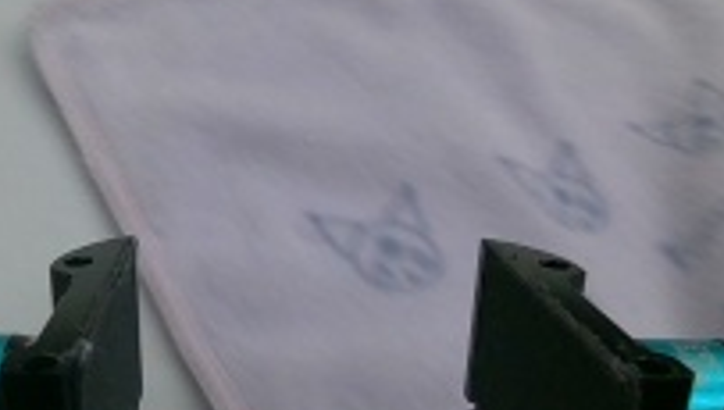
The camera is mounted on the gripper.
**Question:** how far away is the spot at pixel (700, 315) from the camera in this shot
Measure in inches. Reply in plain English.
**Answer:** The spot at pixel (700, 315) lies at roughly 7.7 in from the camera.

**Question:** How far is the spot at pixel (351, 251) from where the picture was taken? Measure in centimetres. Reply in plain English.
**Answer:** The spot at pixel (351, 251) is at a depth of 17.2 cm.

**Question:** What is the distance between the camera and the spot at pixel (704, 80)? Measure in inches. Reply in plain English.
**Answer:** The distance between the lens and the spot at pixel (704, 80) is 10.2 in.

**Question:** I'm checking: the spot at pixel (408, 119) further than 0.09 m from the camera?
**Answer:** yes

